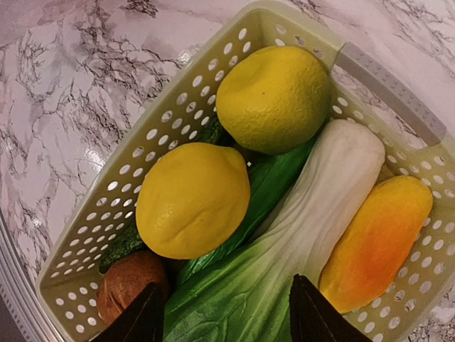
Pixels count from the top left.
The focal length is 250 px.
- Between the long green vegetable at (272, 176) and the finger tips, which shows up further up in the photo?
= The long green vegetable at (272, 176).
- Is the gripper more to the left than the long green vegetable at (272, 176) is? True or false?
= True.
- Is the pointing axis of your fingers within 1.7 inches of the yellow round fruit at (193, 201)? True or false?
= True.
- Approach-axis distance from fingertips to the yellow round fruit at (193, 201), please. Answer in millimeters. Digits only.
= 49
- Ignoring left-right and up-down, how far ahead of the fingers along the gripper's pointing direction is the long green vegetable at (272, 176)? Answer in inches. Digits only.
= 3.5
